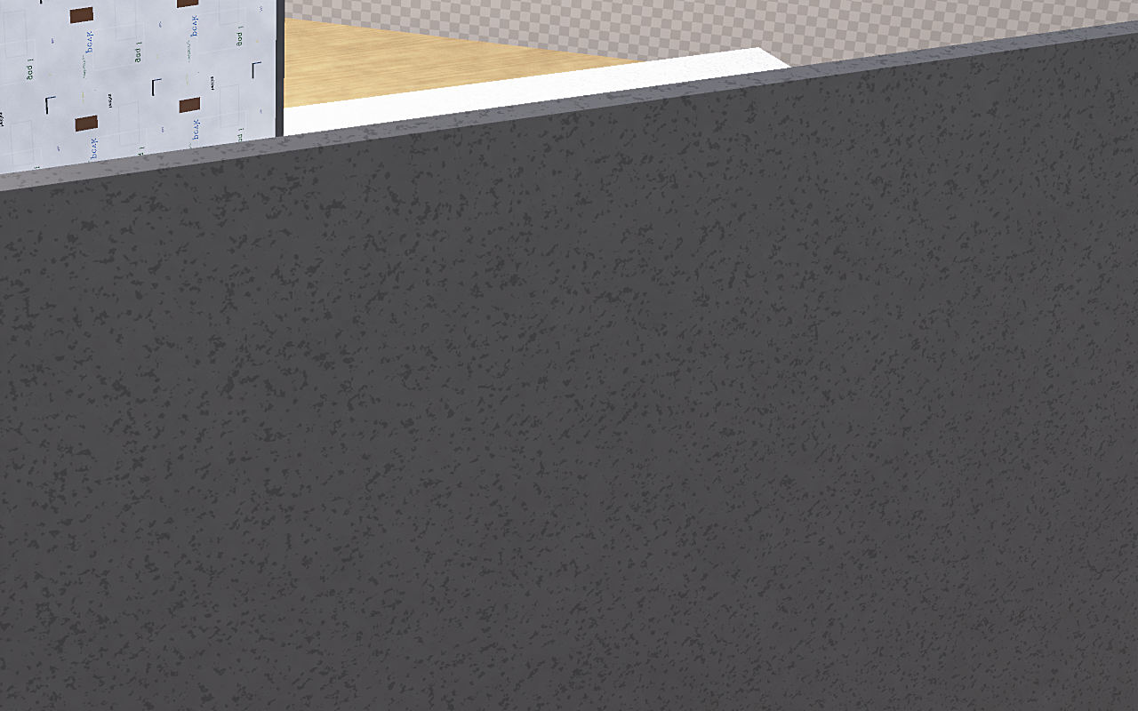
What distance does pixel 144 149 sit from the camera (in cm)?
169.8

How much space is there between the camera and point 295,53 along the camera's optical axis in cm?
468.4

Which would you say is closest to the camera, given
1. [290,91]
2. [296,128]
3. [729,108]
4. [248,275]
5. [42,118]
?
[248,275]

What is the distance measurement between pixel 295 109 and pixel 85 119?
2.445 feet

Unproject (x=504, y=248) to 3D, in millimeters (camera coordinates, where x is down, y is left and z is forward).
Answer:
(-63, 38, 1160)

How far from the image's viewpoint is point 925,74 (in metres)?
1.26

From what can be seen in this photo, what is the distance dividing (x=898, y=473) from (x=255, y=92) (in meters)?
0.68

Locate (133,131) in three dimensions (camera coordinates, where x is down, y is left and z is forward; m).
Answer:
(-0.192, 0.373, 1.684)

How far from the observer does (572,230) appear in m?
1.18

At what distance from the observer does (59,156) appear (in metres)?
1.65

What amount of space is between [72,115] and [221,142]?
147mm

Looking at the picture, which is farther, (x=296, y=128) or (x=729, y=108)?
(x=296, y=128)

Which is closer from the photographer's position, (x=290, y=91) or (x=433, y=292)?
(x=433, y=292)

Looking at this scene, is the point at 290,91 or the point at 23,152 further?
the point at 290,91

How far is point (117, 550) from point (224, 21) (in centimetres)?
69.4

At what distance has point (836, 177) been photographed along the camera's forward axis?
126.6 cm

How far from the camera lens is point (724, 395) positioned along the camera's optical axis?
4.289ft

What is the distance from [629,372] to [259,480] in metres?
0.25

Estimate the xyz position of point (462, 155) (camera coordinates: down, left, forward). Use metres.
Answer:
(-0.113, 0.060, 1.114)

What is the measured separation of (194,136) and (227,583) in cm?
65.2

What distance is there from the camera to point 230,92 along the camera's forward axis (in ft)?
5.66

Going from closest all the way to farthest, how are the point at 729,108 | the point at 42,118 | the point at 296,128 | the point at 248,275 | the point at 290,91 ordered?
the point at 248,275
the point at 729,108
the point at 42,118
the point at 296,128
the point at 290,91

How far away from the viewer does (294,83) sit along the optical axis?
4521mm
